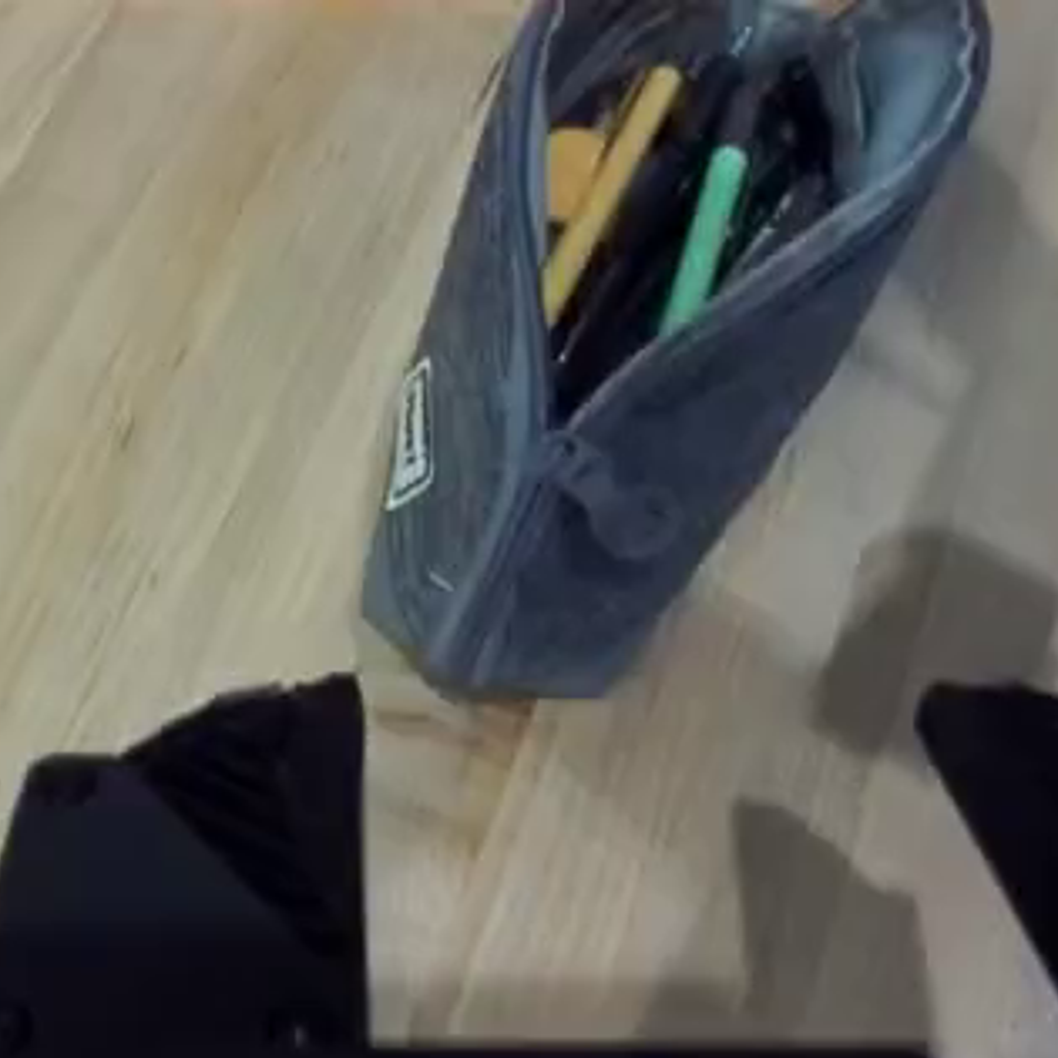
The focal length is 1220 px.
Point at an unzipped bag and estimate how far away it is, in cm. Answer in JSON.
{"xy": [649, 401], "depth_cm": 28.1}
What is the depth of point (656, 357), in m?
0.276
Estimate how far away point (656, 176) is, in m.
0.353
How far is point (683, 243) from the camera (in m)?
0.351
